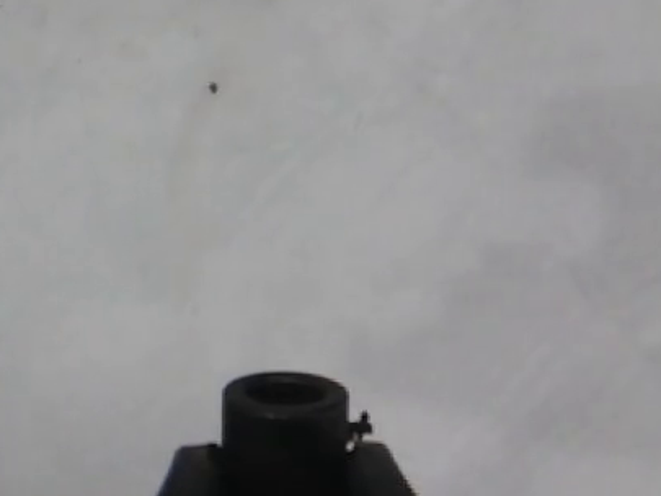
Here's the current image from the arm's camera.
The distance between the lens and the spot at pixel (400, 235) is 30 centimeters.
As the crow flies, the spot at pixel (98, 265) to the spot at pixel (69, 377) is 4 centimeters.
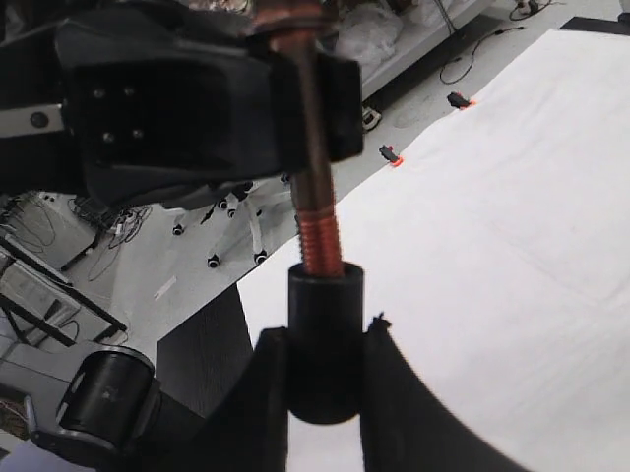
The distance between the lens and the black sleeve @ (325, 329) is 10 centimeters.
As the crow flies, the spot at pixel (459, 337) to the black sleeve @ (325, 329) is 38 centimeters.
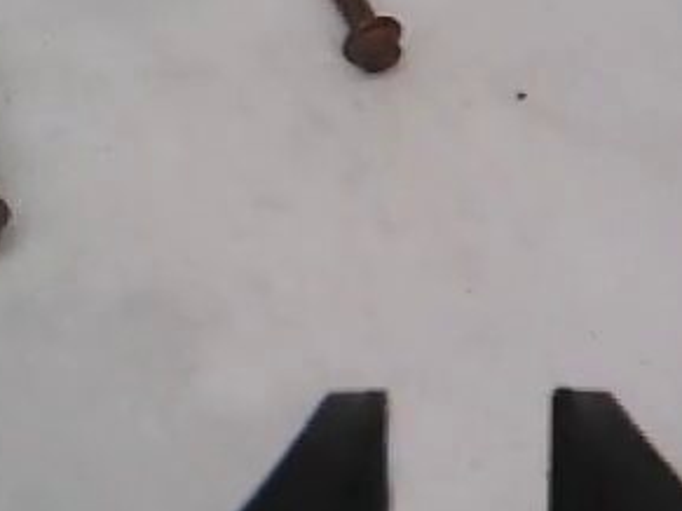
The distance between the lens and the spot at pixel (561, 78) is 39 centimeters.
As the crow flies, the spot at pixel (244, 179) to the spot at pixel (561, 78) is 12 centimeters.
